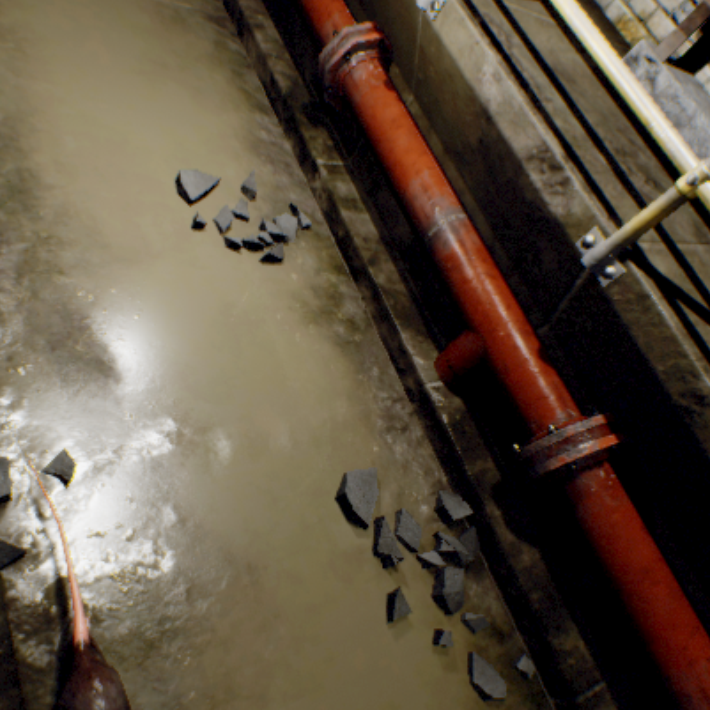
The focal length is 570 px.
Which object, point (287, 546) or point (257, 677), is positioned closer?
point (257, 677)

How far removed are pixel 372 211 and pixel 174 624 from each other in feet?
6.80

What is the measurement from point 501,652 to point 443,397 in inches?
39.2

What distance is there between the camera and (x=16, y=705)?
113 centimetres

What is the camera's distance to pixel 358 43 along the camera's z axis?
268 cm

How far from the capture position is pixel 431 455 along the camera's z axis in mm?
2385

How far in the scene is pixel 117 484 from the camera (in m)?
1.64

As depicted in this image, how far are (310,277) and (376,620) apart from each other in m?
1.47

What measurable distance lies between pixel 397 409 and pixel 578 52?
5.71ft

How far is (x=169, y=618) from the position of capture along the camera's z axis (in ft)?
4.96

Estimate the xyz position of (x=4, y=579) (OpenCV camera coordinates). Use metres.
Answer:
(-0.93, 0.59, 1.35)

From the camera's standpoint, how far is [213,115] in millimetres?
2851

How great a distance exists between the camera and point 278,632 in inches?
65.1

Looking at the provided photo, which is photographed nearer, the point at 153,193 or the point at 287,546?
the point at 287,546

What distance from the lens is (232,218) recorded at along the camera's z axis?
2.44 m

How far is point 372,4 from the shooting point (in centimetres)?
284

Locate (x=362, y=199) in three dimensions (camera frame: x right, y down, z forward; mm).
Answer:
(16, -744, 2875)

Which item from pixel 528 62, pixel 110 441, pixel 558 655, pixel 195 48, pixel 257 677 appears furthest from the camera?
pixel 195 48

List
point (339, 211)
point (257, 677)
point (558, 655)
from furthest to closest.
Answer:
point (339, 211)
point (558, 655)
point (257, 677)

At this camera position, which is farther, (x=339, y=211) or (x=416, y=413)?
(x=339, y=211)

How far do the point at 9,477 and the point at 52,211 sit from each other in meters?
1.08

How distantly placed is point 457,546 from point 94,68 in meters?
2.60

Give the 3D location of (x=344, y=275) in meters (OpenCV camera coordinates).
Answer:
(-0.06, -0.36, 2.72)
